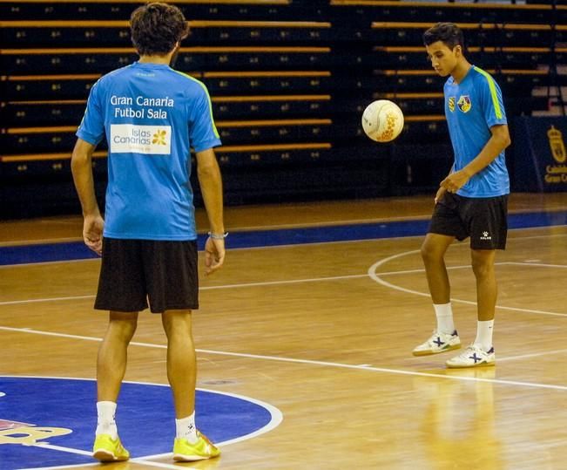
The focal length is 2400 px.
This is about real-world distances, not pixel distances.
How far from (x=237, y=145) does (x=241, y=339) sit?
2154cm

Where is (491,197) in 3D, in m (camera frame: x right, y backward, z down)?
(1.23, -14.25, -0.22)

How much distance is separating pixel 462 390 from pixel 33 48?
75.7 ft

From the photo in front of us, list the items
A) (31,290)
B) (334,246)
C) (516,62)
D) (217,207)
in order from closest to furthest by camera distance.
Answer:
1. (217,207)
2. (31,290)
3. (334,246)
4. (516,62)

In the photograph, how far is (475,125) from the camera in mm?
14159

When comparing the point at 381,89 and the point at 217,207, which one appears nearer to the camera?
the point at 217,207

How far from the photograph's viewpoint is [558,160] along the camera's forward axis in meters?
40.1

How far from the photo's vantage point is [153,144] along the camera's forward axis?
10.0 meters

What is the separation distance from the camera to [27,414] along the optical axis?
11.8 metres

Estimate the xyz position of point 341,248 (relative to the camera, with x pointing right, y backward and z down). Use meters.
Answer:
(0.65, -26.89, 0.15)

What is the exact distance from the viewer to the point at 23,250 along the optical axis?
27.1 m

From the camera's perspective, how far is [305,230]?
30.6 metres

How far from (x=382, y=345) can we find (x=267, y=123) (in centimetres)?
2260

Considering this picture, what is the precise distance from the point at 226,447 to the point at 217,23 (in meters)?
27.6

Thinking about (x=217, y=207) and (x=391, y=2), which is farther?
(x=391, y=2)

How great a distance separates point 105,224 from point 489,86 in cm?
433

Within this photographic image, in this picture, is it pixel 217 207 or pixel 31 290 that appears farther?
pixel 31 290

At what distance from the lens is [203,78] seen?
3697cm

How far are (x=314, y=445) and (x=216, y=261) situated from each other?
0.97 m

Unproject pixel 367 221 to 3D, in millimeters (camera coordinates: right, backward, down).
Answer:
(1138, -32387, -188)

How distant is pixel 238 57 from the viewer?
3786cm

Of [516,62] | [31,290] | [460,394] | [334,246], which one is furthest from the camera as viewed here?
[516,62]

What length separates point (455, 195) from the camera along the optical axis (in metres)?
14.5
